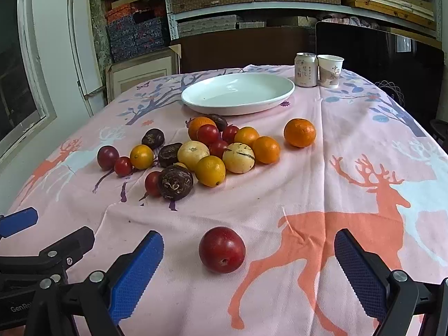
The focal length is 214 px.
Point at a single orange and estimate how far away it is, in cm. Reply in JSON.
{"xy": [300, 133], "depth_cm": 28.5}
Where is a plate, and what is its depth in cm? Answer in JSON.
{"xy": [239, 94], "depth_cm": 48.8}
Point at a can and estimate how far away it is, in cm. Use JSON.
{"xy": [306, 70], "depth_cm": 49.2}
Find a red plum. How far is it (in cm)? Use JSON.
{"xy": [222, 249], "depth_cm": 15.4}
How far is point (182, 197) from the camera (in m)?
0.236
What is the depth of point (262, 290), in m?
0.152
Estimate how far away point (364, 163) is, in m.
0.264
